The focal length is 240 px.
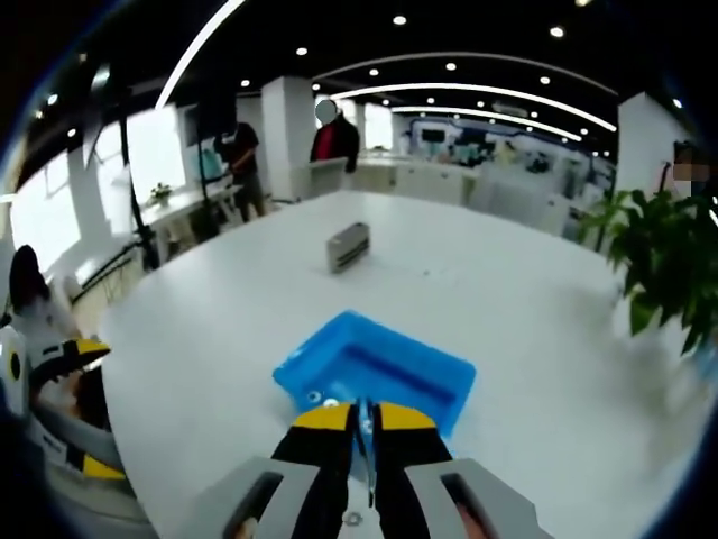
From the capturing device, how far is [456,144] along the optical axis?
14.067 ft

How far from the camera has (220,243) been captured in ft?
2.146

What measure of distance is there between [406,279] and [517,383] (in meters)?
0.273

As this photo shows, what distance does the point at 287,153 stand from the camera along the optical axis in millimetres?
3395

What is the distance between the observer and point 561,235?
161.7 cm

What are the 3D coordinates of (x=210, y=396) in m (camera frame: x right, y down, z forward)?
(-0.194, 0.142, 0.235)

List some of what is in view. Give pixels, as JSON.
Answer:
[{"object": "small pale ring", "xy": [330, 402]}]

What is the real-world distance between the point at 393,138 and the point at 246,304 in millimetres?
6205

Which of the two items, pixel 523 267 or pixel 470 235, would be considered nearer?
pixel 523 267

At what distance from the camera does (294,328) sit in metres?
0.344

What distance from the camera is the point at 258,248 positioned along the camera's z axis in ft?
1.944

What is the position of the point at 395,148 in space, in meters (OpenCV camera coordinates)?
(0.848, -3.506, 5.333)

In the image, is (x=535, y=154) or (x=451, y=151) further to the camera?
(x=451, y=151)

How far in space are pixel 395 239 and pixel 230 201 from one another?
212.7 centimetres

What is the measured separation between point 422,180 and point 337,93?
12.261 ft

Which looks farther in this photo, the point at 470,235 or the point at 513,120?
the point at 513,120

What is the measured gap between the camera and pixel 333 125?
1.650 metres

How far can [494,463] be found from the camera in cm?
16.3
